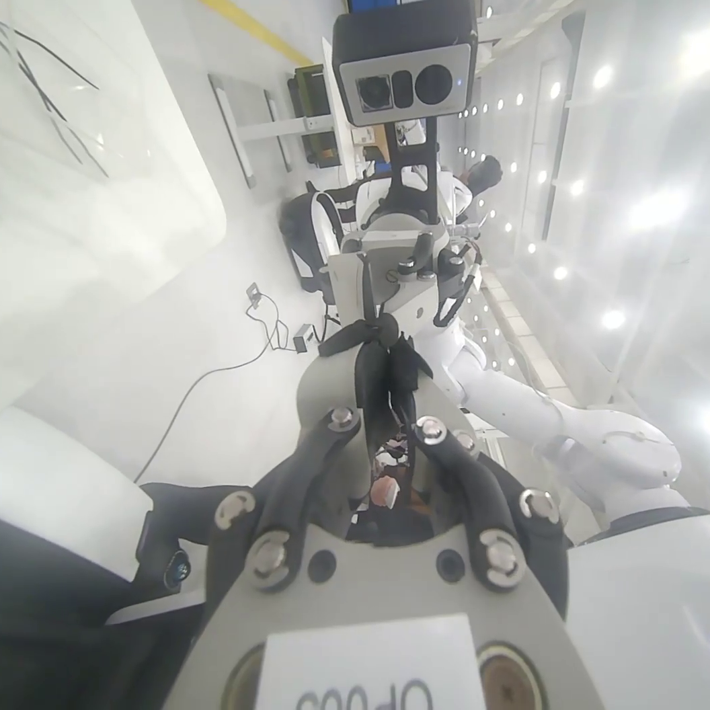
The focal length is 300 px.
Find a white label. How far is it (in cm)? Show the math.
Pixel: (370, 662)
Endpoints: (261, 661), (477, 661)
Apparent size = 477 - 261 = 216 px
Actual size ≈ 3.3 cm
Depth = focal length · actual size / apparent size = 300 · 3.3 / 216 = 4.6 cm
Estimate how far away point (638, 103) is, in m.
3.499
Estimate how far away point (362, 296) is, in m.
0.134
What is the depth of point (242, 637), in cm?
5.0
